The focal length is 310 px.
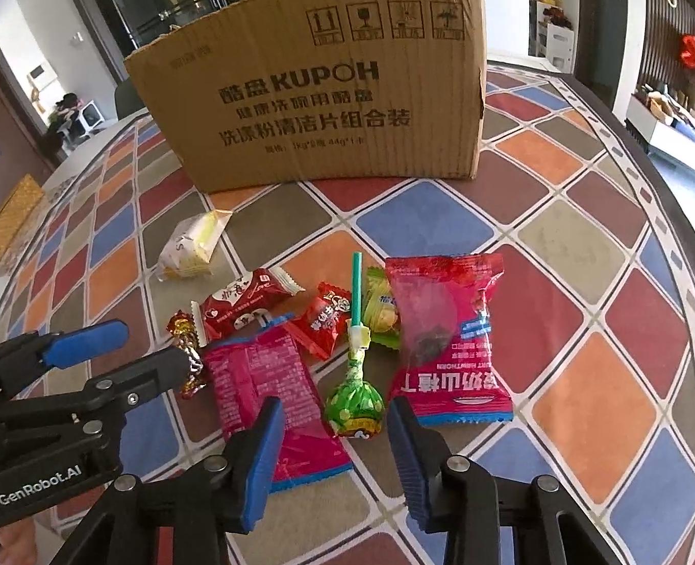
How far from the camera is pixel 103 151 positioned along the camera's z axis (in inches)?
20.08

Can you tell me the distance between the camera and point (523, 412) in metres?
0.120

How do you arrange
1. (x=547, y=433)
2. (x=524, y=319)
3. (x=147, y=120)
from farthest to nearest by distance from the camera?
(x=147, y=120)
(x=524, y=319)
(x=547, y=433)

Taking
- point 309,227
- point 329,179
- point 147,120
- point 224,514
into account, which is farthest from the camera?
point 147,120

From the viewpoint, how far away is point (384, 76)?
0.499 ft

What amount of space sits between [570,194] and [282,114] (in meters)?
0.217

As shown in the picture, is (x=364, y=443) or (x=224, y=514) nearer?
(x=224, y=514)

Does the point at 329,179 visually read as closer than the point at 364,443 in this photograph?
No

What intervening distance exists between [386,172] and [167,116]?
0.554ft

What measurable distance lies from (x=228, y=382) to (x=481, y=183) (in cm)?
21.0

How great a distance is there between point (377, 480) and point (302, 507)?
1.41 inches

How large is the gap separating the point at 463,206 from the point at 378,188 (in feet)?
0.200

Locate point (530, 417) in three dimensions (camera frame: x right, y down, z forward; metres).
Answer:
(0.086, 0.059, 0.118)

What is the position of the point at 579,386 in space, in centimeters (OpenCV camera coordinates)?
(11.8, 4.8, 12.0)

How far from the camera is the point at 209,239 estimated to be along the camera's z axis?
19.8 centimetres

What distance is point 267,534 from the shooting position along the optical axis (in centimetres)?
10.5

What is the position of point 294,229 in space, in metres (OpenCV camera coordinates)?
(-0.035, -0.036, 0.209)

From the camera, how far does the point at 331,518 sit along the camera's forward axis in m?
0.108

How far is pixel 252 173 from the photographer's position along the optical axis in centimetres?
23.2

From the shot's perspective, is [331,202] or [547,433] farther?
[331,202]

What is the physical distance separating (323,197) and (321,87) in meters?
0.083

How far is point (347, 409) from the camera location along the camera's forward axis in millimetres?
113

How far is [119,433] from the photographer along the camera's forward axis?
74mm
